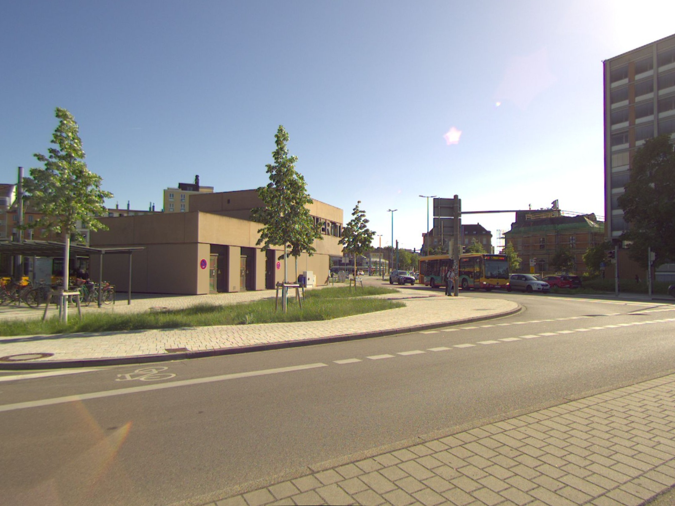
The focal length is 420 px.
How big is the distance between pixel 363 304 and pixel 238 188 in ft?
68.9

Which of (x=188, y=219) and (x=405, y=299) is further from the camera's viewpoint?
(x=188, y=219)

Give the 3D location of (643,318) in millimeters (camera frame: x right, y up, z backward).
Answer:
(8830, -1810, -12297)

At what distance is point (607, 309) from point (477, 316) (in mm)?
5606

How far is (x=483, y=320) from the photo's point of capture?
12.1 metres

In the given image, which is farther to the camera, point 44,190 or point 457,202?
point 457,202

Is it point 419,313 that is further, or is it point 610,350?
point 419,313

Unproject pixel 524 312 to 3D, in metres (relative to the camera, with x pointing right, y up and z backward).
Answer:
(6.29, -1.93, -14.22)

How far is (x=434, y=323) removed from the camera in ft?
36.9

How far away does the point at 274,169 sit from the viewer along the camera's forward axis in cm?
1386

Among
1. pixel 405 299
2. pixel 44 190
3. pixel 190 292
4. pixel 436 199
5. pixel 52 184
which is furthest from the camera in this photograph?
pixel 436 199

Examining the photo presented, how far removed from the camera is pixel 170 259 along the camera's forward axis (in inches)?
935

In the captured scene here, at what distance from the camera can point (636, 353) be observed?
713 centimetres

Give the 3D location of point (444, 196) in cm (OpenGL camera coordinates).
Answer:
(685, 349, -2705)

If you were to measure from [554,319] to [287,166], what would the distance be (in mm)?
9215

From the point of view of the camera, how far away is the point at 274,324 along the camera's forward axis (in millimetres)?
10629

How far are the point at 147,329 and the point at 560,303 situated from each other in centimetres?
1610

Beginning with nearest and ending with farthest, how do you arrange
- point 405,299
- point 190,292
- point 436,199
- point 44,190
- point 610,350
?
point 610,350 → point 44,190 → point 405,299 → point 190,292 → point 436,199

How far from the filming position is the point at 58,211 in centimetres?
1129

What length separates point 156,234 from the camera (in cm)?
2422

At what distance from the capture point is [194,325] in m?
10.3

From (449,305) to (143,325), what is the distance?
1117 cm

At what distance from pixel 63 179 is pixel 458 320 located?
38.0 feet
